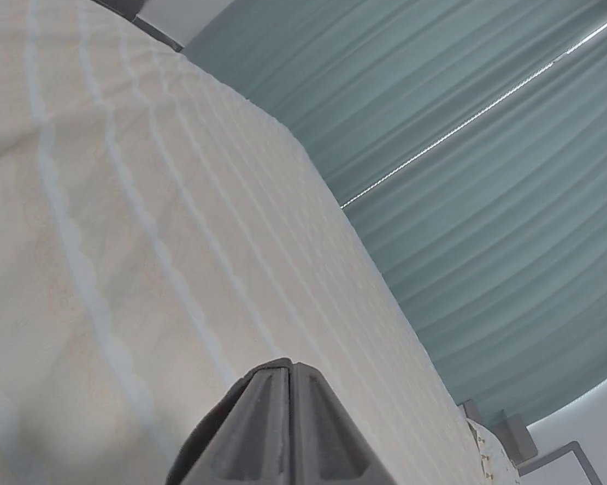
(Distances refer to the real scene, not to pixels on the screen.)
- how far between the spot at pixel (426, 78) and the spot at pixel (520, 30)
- ~651 mm.
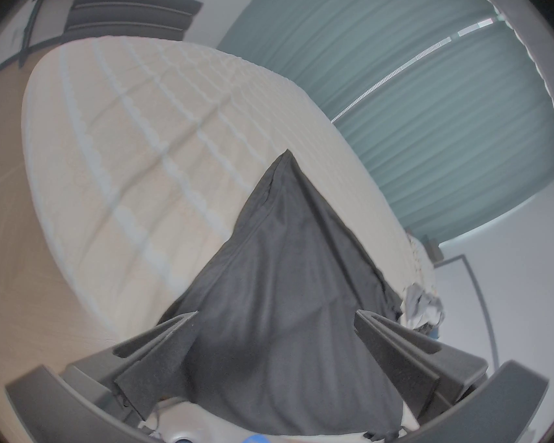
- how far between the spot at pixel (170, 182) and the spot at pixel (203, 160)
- ~58 mm.
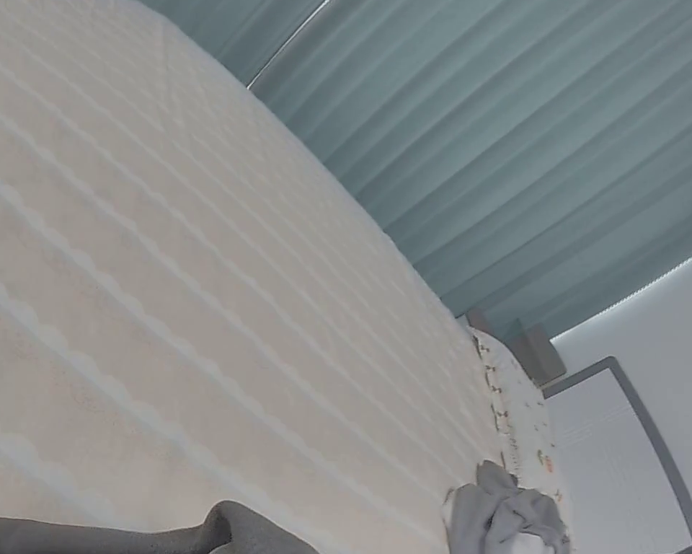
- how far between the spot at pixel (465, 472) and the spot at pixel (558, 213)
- ~1261 mm.
